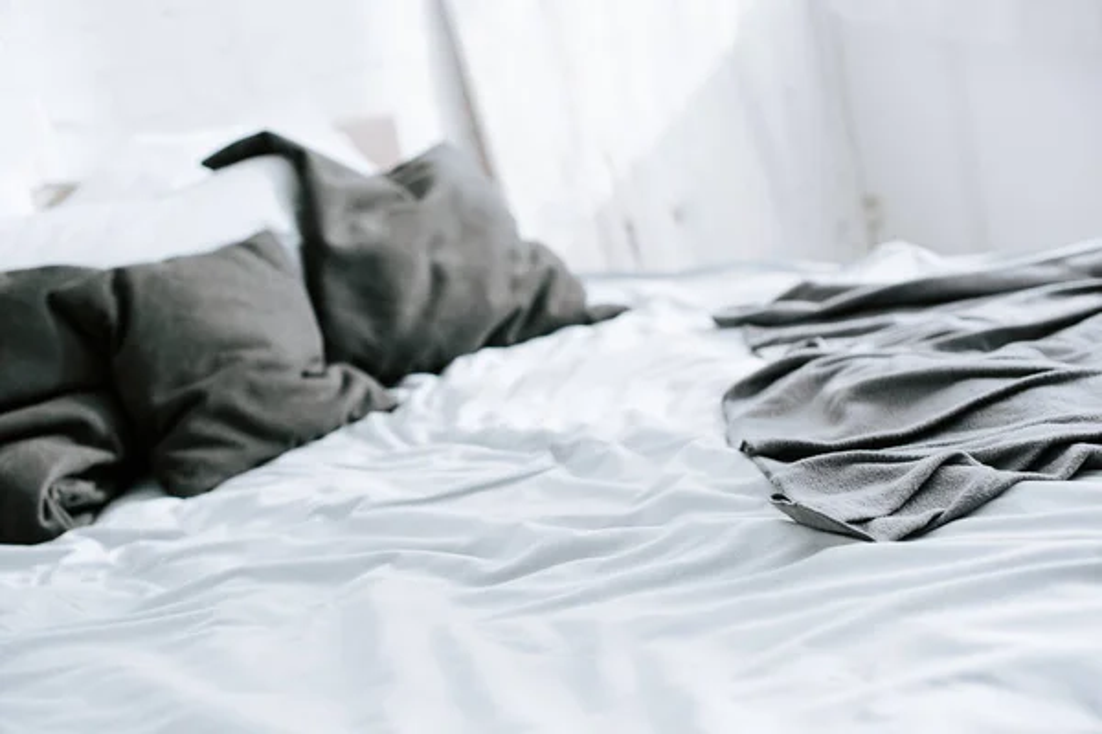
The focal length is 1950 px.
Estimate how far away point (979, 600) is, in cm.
160.0
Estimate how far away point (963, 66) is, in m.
2.988
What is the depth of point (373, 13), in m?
3.127
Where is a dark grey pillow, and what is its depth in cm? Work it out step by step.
Position in the image: (417, 261)
Edges: (204, 162), (608, 316)
Span in pixels = √((608 − 204)² + (316 − 162)²) = 432 px
Physical span ≈ 55.0 cm
Distance from the camera = focal length × physical span ÷ span in pixels = 1950 × 55.0 ÷ 432 = 248.3 cm
